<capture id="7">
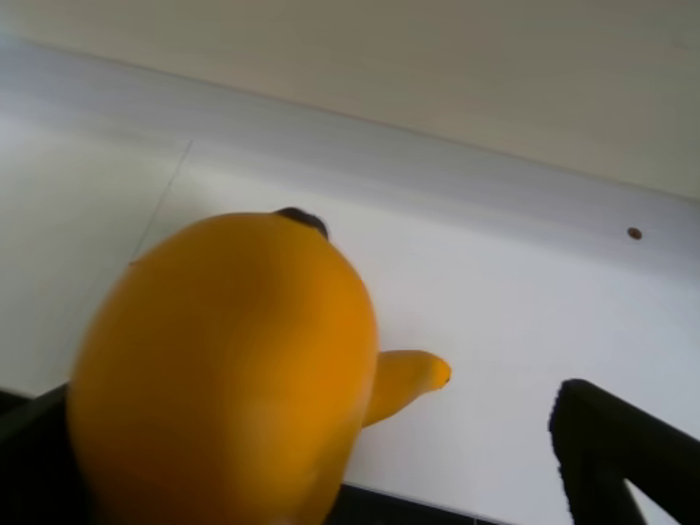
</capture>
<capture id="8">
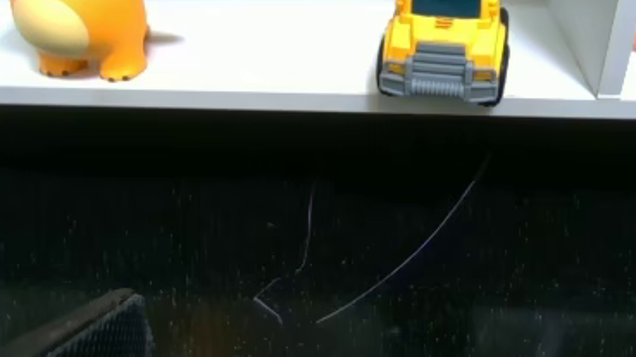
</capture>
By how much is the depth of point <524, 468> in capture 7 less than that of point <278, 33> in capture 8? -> 17 cm
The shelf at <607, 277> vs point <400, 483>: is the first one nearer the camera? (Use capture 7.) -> no
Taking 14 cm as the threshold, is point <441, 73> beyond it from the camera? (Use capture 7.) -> yes
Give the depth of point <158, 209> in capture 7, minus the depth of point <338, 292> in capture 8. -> -8 cm
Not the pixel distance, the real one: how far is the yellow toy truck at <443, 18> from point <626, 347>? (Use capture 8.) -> ~18 cm
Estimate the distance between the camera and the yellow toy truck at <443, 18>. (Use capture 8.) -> ~25 cm
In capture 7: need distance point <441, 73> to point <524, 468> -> ~19 cm
